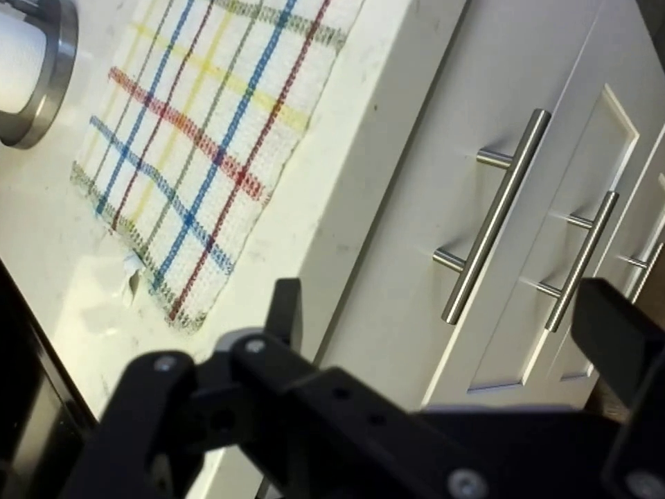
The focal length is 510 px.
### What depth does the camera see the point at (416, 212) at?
Roughly 32.5 centimetres.

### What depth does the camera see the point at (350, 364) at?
Roughly 33.8 centimetres.

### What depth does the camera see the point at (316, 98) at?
Roughly 26.0 centimetres.

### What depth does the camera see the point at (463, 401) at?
Roughly 49.3 centimetres.

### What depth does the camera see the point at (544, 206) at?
Roughly 46.5 centimetres.

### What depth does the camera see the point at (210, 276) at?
Roughly 29.6 centimetres.

